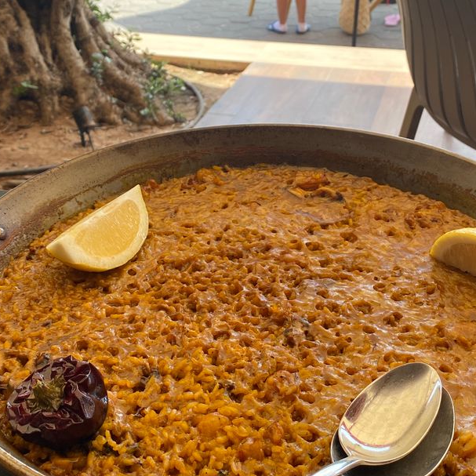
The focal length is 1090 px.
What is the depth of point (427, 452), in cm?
49.8
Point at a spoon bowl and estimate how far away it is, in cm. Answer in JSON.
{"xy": [389, 421], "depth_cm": 50.4}
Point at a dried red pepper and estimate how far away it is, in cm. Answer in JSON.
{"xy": [59, 403], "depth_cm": 50.8}
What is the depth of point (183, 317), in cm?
60.1
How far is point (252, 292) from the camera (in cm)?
62.2
